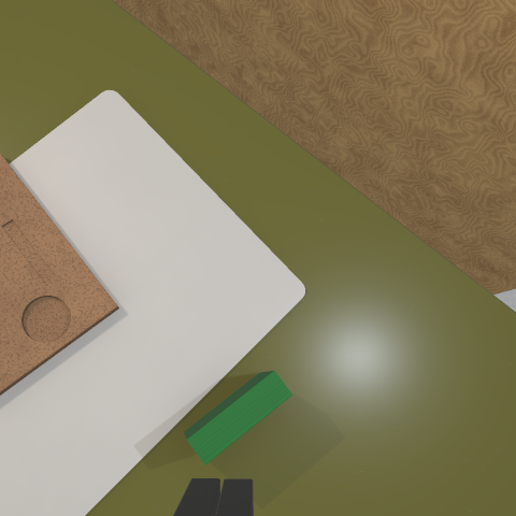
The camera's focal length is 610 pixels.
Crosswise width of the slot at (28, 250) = 10 mm
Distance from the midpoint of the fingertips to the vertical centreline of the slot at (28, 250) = 180 mm
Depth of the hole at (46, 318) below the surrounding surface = 7 mm
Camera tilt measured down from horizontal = 76°
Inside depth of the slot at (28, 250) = 3 mm
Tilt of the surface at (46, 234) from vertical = 90°
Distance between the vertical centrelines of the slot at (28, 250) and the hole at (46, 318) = 56 mm
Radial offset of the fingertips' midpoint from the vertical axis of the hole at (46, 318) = 132 mm
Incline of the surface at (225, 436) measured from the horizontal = 0°
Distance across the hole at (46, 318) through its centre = 37 mm
